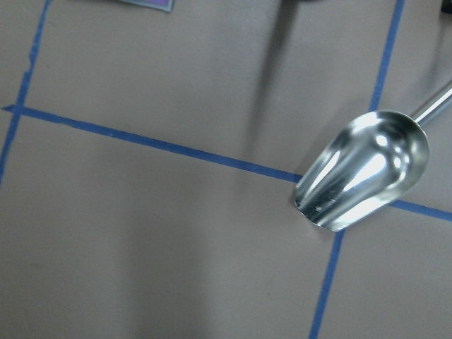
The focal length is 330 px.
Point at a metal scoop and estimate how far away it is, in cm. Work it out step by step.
Position in the image: (377, 158)
Edge pixels: (351, 122), (413, 184)
Span in pixels = √((413 − 351)² + (184 − 122)²) = 88 px
Real span ≈ 9.5 cm
Depth = focal length × real span ÷ span in pixels = 330 × 9.5 ÷ 88 = 35.6 cm
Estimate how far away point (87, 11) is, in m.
0.384
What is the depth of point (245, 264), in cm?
38.0
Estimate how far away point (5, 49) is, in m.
0.382
